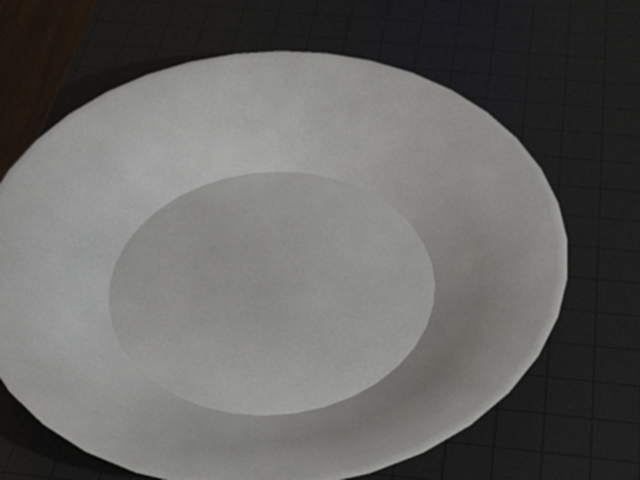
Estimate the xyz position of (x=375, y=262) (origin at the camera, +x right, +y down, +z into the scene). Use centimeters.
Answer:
(1.7, 0.7, 45.8)

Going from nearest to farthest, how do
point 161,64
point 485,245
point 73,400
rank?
point 73,400 → point 485,245 → point 161,64

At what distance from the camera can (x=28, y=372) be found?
1.347 feet

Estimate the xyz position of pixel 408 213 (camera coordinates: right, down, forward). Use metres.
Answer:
(0.028, -0.009, 0.472)

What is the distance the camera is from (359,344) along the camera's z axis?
1.429 ft

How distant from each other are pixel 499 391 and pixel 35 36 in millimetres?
586

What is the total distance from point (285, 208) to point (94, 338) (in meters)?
0.079

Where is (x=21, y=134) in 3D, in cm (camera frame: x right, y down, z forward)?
(-18.4, -6.5, 90.2)

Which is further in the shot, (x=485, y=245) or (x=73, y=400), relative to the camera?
(x=485, y=245)

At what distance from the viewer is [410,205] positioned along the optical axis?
1.551 ft

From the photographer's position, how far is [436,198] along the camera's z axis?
470mm

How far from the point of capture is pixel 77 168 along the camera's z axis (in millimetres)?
473

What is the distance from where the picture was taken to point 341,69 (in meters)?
0.495

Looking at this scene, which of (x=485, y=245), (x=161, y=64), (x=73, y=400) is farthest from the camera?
(x=161, y=64)

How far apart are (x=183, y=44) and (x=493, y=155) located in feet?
0.453

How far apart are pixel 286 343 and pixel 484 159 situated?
9.0 centimetres

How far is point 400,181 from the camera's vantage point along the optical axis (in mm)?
478

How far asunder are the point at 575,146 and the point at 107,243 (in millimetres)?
161

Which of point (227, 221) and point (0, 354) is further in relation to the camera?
point (227, 221)

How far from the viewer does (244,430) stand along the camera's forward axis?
410 millimetres

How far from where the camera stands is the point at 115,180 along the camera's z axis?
477 millimetres

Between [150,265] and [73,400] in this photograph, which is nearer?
[73,400]

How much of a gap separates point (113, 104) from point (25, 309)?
0.087 metres
